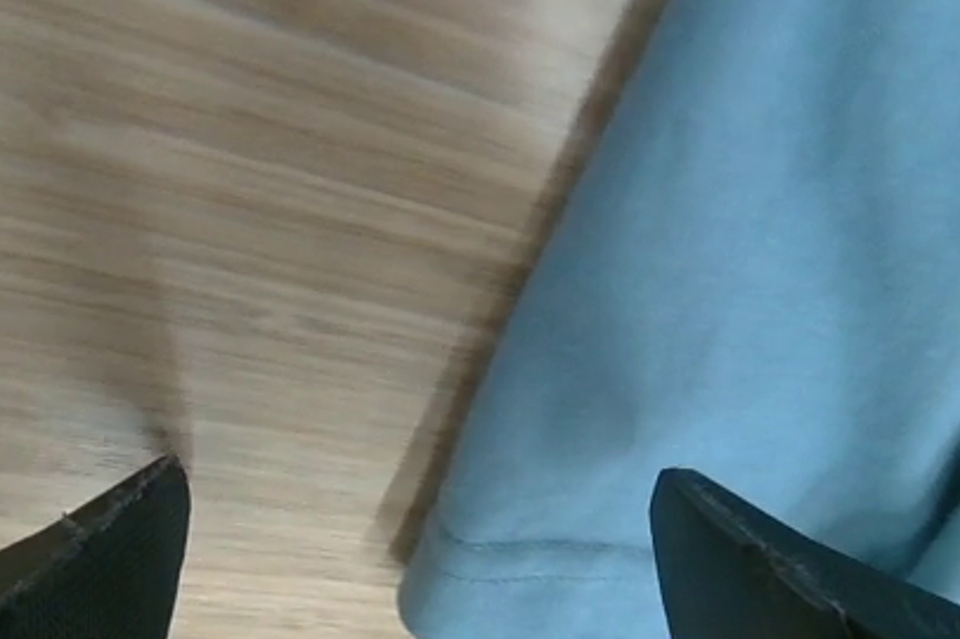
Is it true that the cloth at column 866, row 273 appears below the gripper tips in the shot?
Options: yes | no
no
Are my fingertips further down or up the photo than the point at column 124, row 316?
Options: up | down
down
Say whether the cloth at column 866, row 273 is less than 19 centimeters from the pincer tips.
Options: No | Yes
Yes
